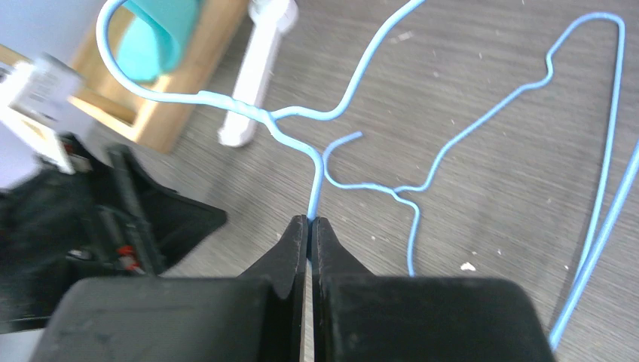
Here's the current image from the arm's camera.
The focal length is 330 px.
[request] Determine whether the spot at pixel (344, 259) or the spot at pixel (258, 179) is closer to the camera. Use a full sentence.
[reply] The nearer to the camera, of the spot at pixel (344, 259) and the spot at pixel (258, 179), is the spot at pixel (344, 259).
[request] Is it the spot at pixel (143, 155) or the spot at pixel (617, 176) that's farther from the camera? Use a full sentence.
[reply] Of the pair the spot at pixel (143, 155) and the spot at pixel (617, 176), the one farther out is the spot at pixel (143, 155).
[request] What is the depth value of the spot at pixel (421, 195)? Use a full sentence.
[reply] Seen from the camera, the spot at pixel (421, 195) lies at a depth of 29.7 cm.
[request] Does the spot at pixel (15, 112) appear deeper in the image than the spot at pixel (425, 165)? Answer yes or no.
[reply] No
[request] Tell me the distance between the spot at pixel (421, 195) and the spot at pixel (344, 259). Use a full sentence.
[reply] distance from the spot at pixel (421, 195) to the spot at pixel (344, 259) is roughly 22.2 cm
